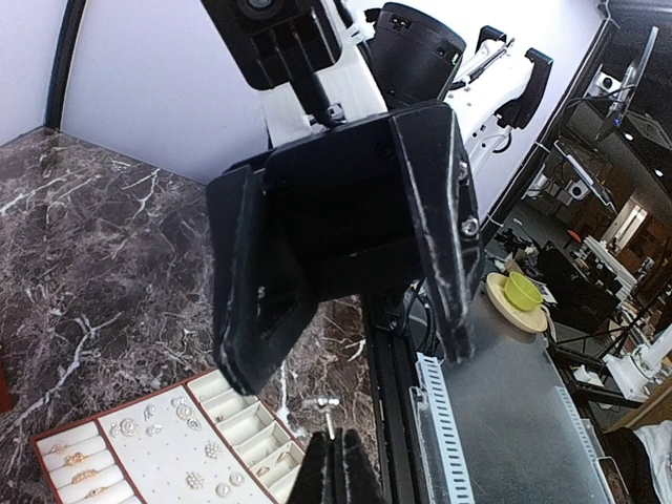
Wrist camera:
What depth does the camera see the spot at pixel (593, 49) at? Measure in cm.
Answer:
From the viewpoint of this photo, the spot at pixel (593, 49) is 52.5 cm away.
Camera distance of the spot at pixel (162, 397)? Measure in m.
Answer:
The distance from the camera to the spot at pixel (162, 397) is 0.279 m.
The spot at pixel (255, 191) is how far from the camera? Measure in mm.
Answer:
From the viewpoint of this photo, the spot at pixel (255, 191) is 125 mm away.
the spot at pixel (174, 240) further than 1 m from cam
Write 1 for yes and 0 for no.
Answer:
0
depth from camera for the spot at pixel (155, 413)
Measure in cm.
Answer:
Relative to the camera, the spot at pixel (155, 413) sits at a depth of 26.3 cm.
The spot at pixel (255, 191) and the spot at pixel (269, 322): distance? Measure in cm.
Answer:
The Euclidean distance from the spot at pixel (255, 191) to the spot at pixel (269, 322) measures 4.6 cm.
